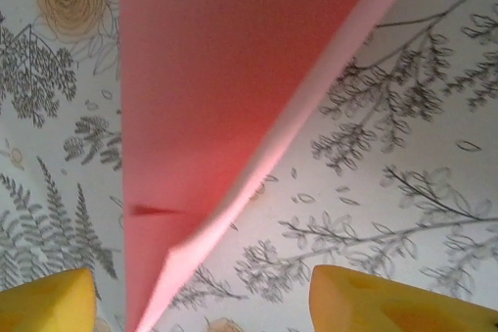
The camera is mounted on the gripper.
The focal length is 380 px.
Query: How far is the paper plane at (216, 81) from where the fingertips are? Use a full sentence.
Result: The paper plane at (216, 81) sits 73 mm from the gripper's fingertips.
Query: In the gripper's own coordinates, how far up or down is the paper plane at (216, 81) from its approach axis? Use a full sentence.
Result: The gripper's vertical error to the paper plane at (216, 81), expressed in its own frame, is 32 mm up.
